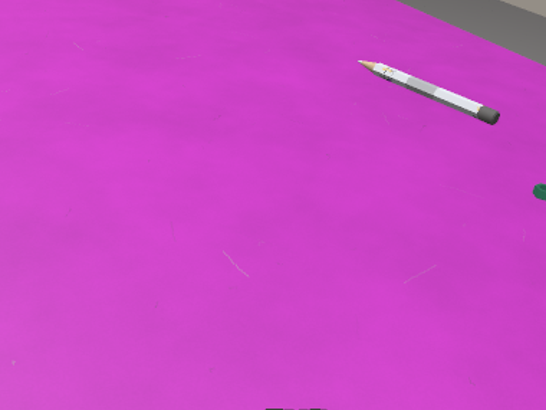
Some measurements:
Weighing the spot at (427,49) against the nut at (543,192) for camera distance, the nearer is the nut at (543,192).
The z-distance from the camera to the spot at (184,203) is 11 inches.
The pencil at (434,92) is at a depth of 16 inches.
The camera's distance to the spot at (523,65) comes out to 21 inches.
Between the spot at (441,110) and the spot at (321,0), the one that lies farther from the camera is the spot at (321,0).
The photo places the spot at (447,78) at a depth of 19 inches.
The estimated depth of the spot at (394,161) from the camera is 13 inches.
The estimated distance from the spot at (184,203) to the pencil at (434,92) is 9 inches.
